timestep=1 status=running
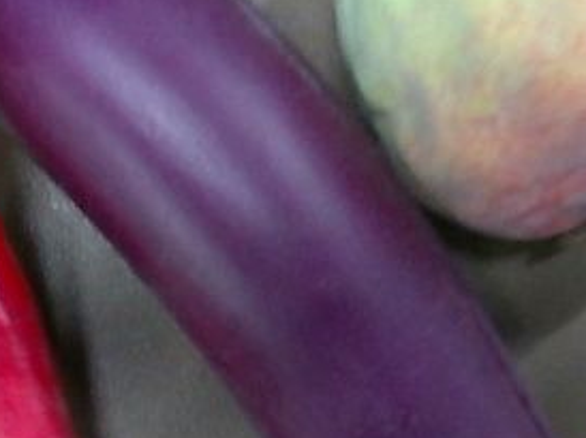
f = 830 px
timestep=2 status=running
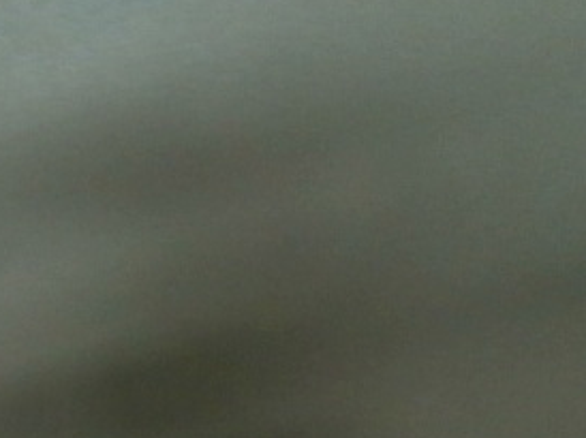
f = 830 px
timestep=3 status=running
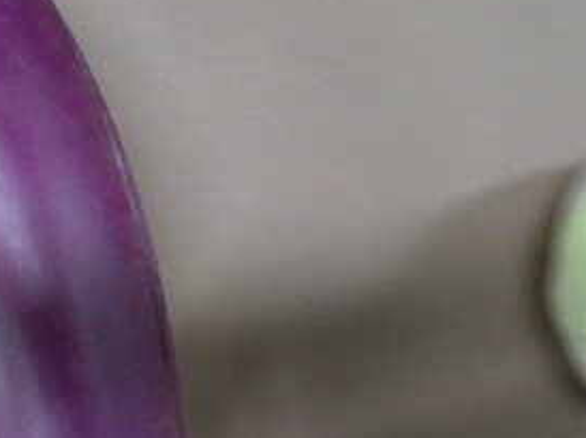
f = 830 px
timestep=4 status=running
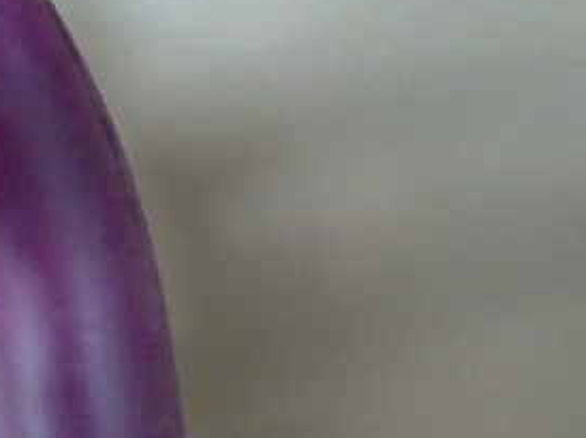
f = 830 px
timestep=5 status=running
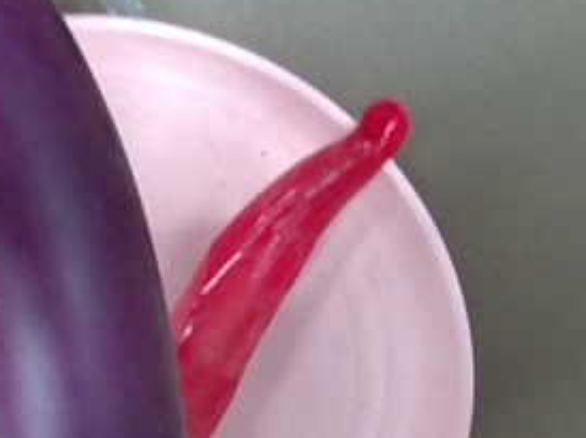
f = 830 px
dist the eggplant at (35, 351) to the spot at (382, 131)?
12.7 centimeters.
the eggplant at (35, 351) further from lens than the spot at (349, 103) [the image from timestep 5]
No.
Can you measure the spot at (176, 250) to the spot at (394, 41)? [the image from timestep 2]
9.3 centimeters.
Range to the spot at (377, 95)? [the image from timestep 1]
13.2 centimeters.
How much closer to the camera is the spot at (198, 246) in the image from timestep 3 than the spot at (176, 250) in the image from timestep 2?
6.4 centimeters.
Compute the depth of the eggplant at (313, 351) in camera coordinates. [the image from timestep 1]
11.5 centimeters.
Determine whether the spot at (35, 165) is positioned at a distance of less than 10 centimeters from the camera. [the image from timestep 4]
No.
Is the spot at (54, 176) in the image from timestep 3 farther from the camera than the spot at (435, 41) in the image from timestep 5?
No.
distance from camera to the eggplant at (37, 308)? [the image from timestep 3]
11.8 centimeters.
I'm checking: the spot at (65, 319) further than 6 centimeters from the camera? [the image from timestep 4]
Yes.
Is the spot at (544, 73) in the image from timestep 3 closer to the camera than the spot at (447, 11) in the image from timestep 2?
Yes.
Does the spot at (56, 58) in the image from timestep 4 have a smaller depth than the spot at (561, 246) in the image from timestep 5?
Yes.
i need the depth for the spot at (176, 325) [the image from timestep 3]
20.5 centimeters.
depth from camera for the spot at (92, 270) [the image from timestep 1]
14.9 centimeters.
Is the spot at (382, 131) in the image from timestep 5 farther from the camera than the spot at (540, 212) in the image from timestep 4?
No.
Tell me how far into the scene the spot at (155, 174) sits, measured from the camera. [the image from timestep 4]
26.1 centimeters.
